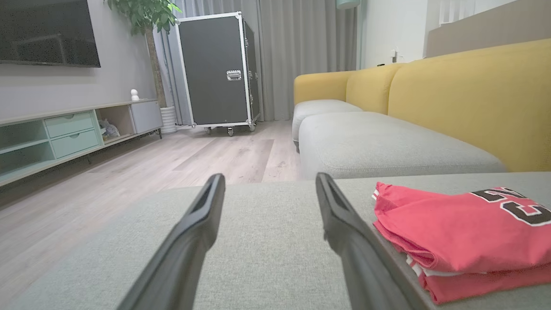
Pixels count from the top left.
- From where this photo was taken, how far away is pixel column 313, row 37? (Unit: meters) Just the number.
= 3.41
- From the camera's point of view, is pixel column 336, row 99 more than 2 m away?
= yep
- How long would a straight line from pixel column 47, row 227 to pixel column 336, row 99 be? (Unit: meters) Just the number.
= 2.70
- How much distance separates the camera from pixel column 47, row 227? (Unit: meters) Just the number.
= 1.05
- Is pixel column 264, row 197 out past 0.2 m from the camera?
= yep
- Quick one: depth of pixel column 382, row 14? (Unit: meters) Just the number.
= 2.43
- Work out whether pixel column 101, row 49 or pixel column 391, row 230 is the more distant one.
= pixel column 101, row 49
